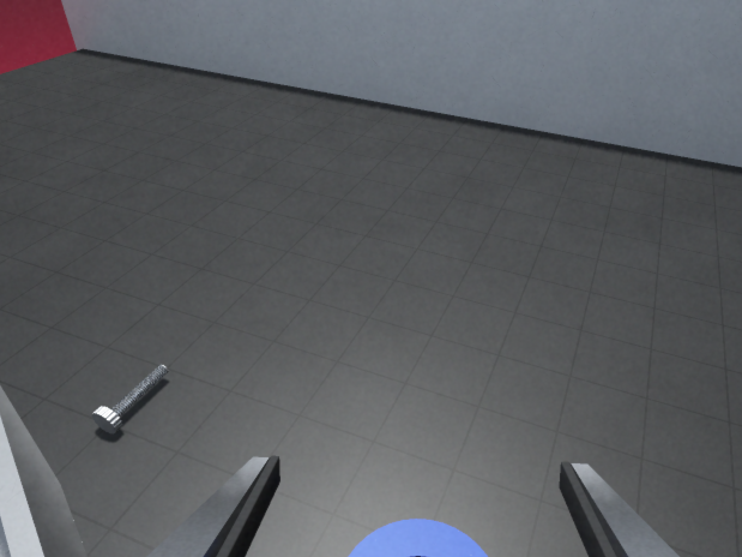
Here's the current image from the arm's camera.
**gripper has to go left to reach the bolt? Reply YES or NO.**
YES

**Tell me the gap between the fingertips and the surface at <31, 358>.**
11 in

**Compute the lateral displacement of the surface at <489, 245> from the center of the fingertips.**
2 in to the right

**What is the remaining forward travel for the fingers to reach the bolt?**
5 in

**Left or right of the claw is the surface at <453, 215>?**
Right

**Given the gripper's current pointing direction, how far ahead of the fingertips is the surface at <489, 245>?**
12 in

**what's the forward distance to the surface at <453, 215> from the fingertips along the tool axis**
13 in

